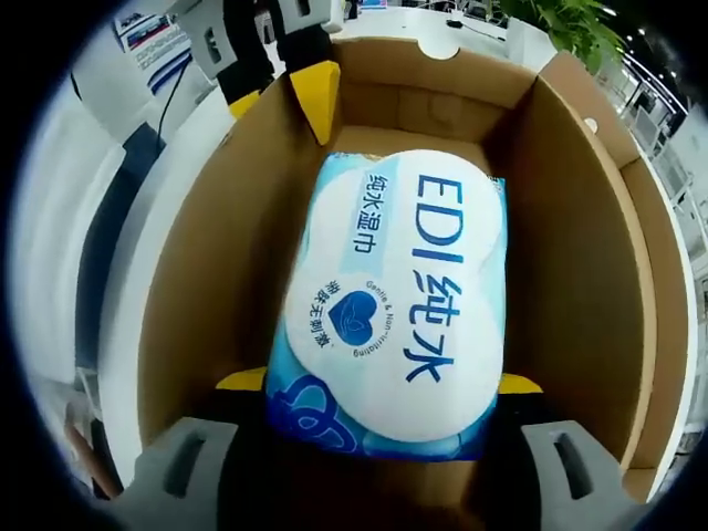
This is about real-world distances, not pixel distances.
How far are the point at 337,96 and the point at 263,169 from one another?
0.356 ft

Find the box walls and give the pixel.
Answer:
[574, 243]

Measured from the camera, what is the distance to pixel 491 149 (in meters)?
0.168

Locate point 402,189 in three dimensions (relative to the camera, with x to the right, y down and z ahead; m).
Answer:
(0.012, -0.030, 0.084)

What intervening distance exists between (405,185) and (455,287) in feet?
0.139

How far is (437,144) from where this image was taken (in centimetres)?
17.0

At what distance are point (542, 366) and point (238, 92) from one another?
21.0 centimetres

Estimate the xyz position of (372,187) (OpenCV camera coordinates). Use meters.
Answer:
(0.001, -0.031, 0.085)

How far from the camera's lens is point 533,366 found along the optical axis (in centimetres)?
9.4

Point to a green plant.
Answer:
[552,23]

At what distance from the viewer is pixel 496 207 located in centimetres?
8.2

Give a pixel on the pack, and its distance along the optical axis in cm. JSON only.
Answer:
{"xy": [398, 299], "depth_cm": 7.0}

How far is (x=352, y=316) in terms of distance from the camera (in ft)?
0.226

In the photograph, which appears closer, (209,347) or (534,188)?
(209,347)

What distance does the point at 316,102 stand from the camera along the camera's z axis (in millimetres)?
91

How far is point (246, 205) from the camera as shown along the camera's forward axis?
86 millimetres

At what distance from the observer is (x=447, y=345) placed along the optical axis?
0.065 metres

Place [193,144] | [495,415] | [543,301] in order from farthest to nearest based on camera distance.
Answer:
[193,144], [543,301], [495,415]

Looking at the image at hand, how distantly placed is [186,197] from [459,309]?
0.094 meters

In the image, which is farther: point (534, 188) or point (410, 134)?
point (410, 134)
